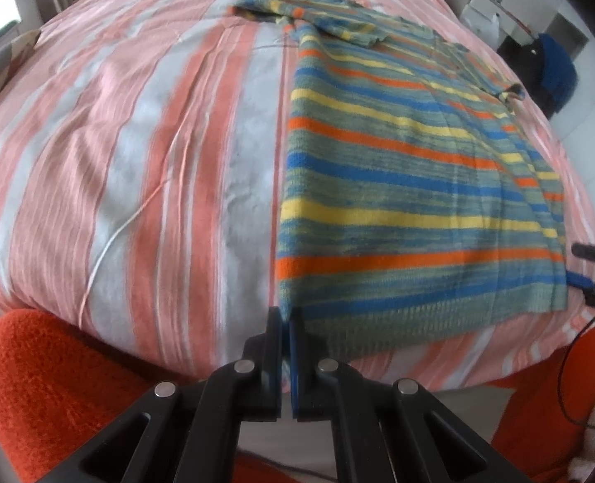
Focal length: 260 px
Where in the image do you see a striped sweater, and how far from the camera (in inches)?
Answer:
<409, 183>, 5.9 inches
